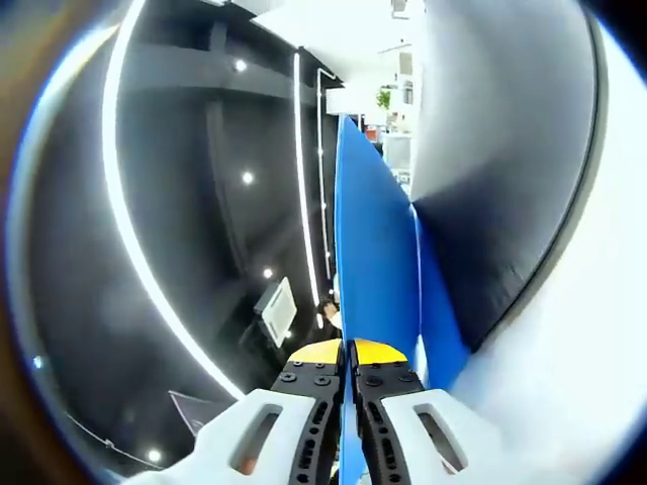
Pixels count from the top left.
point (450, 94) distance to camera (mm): 160
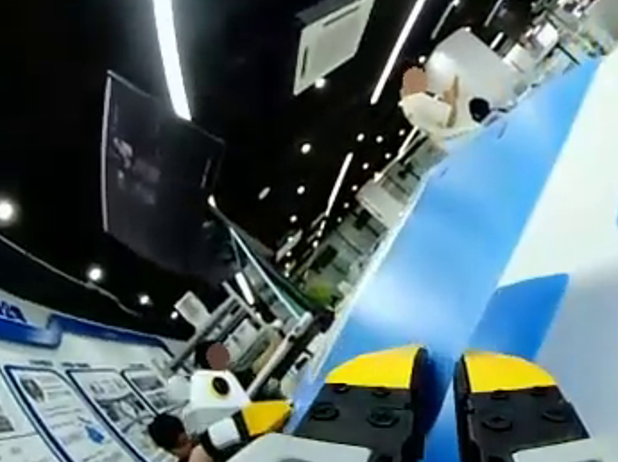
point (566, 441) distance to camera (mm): 56
